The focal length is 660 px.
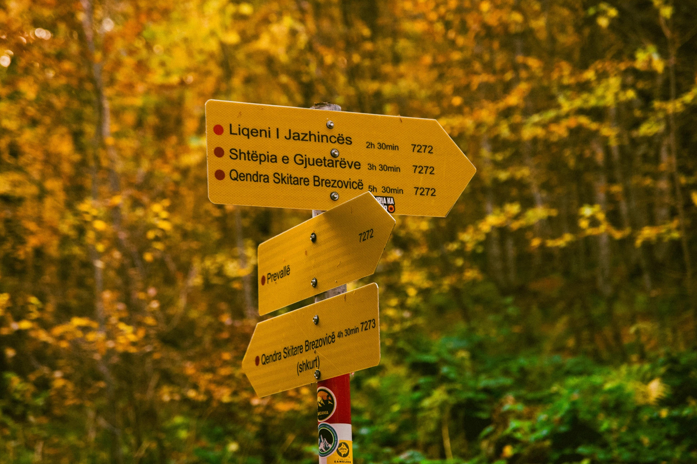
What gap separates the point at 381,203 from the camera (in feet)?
8.88

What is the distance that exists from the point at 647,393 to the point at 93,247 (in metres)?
7.20

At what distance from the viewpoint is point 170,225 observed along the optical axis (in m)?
7.60

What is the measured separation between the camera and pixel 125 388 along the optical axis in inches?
297

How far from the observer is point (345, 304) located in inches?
95.8

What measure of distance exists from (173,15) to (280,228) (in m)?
7.18

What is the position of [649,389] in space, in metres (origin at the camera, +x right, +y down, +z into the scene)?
(2.96, 1.55, 6.51)

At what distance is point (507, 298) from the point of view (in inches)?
486

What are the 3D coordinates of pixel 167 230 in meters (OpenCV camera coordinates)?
(-2.17, -0.02, 7.86)

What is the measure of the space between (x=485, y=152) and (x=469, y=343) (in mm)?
3363

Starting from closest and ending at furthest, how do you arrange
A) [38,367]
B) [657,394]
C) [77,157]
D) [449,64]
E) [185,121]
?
[657,394], [38,367], [77,157], [449,64], [185,121]

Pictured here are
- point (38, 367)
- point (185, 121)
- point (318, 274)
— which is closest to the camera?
point (318, 274)

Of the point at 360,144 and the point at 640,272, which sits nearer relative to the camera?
the point at 360,144

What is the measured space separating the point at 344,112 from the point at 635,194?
10.4m

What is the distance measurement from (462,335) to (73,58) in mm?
7276

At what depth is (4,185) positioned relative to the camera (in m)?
11.1

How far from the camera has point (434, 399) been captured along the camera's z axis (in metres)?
7.76

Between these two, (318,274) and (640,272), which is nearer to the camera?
(318,274)

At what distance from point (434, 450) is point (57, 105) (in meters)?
7.81

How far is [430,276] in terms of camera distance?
38.8ft

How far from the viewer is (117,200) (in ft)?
23.6

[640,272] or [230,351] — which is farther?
[640,272]

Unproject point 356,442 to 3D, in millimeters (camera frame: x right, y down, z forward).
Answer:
(91, 2456, 7700)
